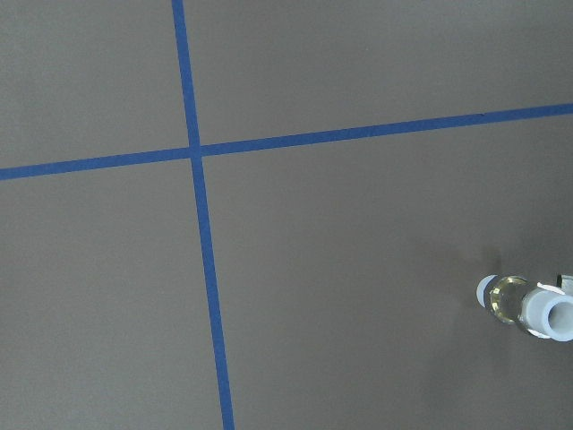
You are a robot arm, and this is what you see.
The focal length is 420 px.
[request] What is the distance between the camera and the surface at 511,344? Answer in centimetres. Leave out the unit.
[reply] 39.2
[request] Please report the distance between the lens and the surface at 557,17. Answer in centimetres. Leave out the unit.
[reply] 39.0
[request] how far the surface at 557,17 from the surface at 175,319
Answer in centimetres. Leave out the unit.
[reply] 45.7
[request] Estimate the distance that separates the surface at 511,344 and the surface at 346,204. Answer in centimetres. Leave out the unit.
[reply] 20.6
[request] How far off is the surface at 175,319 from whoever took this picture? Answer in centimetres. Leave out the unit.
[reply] 38.2
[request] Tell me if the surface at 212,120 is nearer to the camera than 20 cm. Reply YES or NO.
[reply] NO
